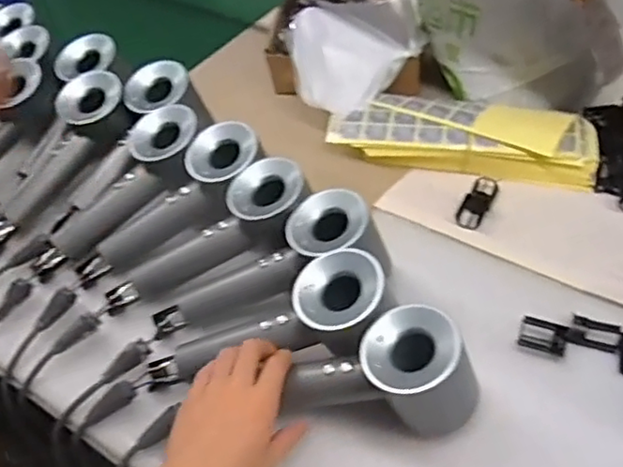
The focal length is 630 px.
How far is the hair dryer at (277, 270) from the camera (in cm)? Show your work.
Opposite edges: (152, 317), (388, 251)
Real size ~ 23.6 cm
Size in pixels = sqrt((388 - 152)**2 + (317 - 251)**2) = 245 px
Depth = focal length * real size / size in pixels = 630 * 23.6 / 245 = 60.7 cm
